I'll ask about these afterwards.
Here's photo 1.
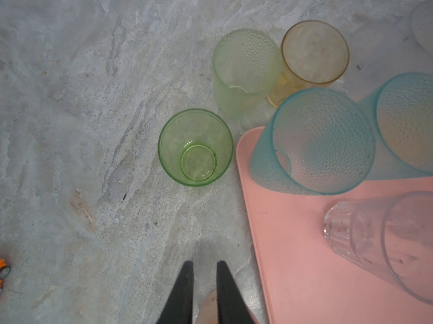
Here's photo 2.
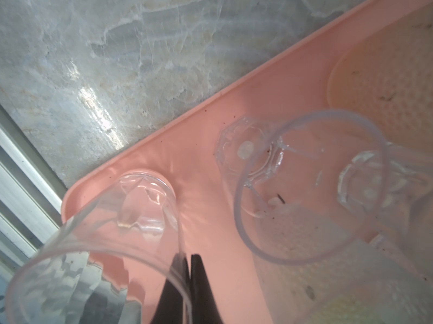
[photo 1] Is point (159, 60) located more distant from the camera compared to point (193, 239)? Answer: yes
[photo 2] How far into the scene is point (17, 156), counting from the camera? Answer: Maybe 11.0 centimeters.
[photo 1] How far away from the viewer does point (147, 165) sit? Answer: Around 24.8 centimeters.
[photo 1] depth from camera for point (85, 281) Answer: 21.6 centimeters.
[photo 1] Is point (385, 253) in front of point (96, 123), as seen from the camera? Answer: yes
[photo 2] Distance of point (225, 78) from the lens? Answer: Its depth is about 12.9 centimeters.
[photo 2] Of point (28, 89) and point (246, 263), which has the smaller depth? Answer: Point (28, 89), I think.
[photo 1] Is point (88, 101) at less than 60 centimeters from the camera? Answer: yes
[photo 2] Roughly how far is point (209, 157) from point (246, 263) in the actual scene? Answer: Just about 10.7 centimeters.
